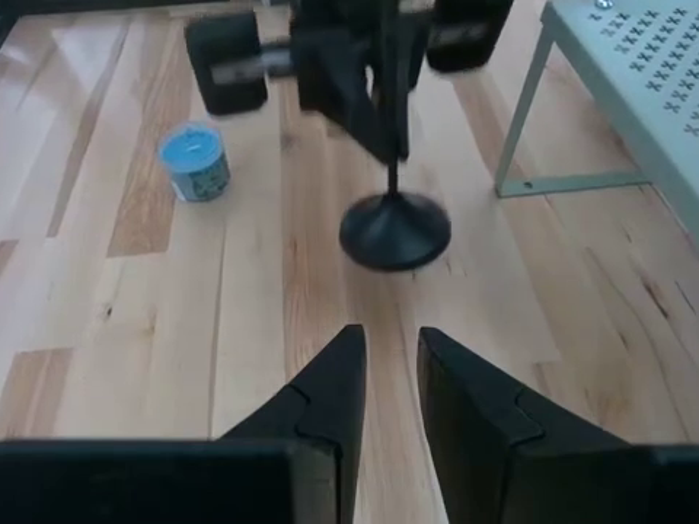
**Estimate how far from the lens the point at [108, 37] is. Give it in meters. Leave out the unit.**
0.540

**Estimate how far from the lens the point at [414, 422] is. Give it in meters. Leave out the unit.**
0.276

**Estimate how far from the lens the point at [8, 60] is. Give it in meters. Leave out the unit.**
0.513

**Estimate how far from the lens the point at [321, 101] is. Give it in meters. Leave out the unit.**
0.263

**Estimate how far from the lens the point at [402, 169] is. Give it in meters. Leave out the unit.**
0.402

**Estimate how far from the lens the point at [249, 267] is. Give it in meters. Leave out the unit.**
0.345

